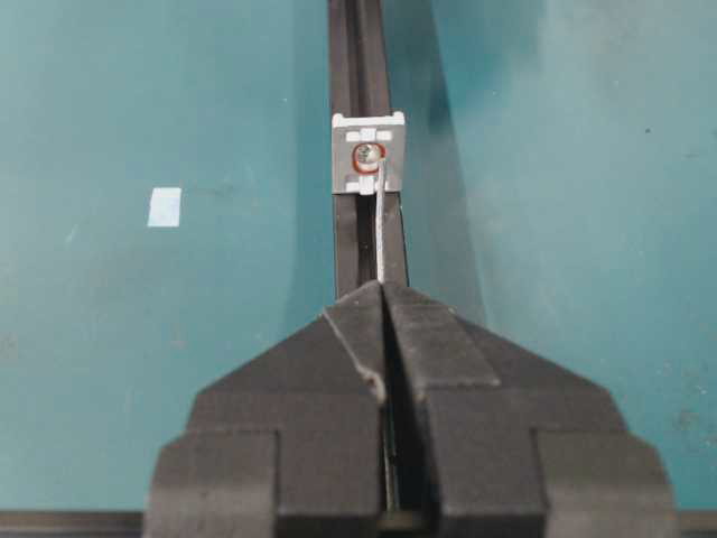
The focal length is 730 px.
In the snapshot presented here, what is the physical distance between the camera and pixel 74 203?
0.259m

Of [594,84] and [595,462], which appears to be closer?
[595,462]

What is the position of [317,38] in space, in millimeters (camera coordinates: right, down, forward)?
(-15, -103, 310)

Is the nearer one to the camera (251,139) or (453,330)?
(453,330)

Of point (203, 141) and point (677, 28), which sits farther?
point (677, 28)

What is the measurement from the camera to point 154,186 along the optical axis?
10.36 inches

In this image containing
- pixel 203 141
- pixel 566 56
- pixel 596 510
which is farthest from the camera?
pixel 566 56

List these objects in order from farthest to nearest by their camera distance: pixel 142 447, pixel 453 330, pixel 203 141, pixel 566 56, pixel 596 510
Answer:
1. pixel 566 56
2. pixel 203 141
3. pixel 142 447
4. pixel 453 330
5. pixel 596 510

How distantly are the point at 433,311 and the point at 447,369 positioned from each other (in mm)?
32

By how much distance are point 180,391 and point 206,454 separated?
0.151 meters

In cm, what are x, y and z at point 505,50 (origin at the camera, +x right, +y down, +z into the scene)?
(6.4, -9.7, 30.7)

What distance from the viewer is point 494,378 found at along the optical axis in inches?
3.48

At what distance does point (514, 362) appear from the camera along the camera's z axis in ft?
0.309

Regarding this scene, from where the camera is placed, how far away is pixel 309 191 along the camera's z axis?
0.861 ft

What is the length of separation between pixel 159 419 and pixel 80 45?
0.583ft

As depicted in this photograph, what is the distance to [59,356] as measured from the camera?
0.736 feet

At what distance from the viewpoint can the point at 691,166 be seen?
0.890 feet

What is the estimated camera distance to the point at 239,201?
0.259 meters

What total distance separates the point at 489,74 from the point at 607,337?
12.6cm

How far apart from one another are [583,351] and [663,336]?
2.7 cm

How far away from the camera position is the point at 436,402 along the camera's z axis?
82 mm

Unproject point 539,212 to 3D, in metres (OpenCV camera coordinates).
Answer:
(0.066, -0.024, 0.259)

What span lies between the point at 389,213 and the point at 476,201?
0.061 metres
